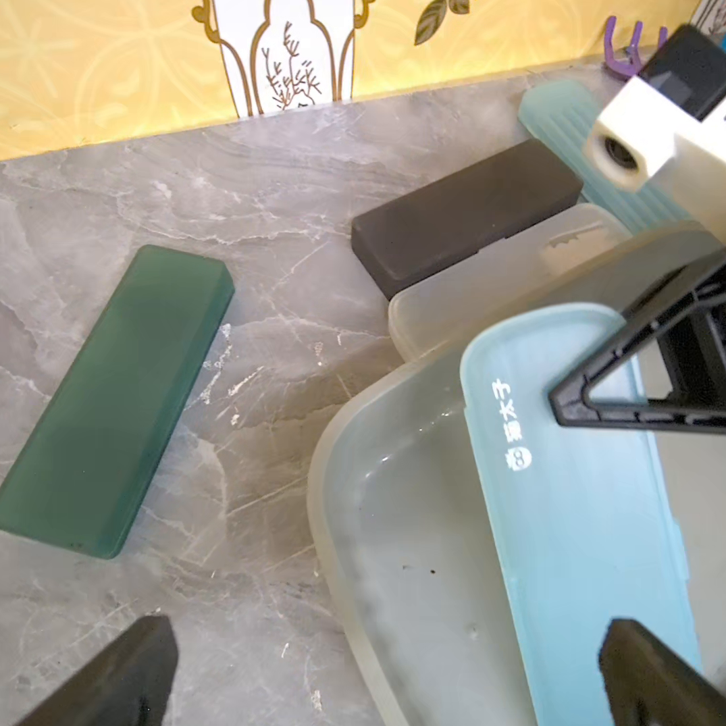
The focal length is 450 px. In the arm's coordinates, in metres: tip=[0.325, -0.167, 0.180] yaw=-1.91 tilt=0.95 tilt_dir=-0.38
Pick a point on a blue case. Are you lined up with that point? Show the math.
Blue case: at (585, 530)
Spot straight below the gripper: (366, 641)
Offset right in the image ≈ 0.097 m
Offset up in the image ≈ 0.041 m
Image right, in the arm's axes = (cos(yaw), sin(yaw)) = (cos(-1.91), sin(-1.91)) = (-0.333, -0.943)
Image up, in the arm's axes = (-sin(yaw), cos(yaw)) = (0.943, -0.333)
Move = offset right * image right + offset up * image up = 0.097 * (-0.333, -0.943) + 0.041 * (0.943, -0.333) = (0.006, -0.105) m
Goal = tip + move = (0.325, -0.167) + (0.006, -0.105) = (0.331, -0.272) m
Distance to move = sqrt(0.006^2 + (-0.105)^2) = 0.105 m
Lined up (within 0.02 m)? 0.105 >= 0.02, so no
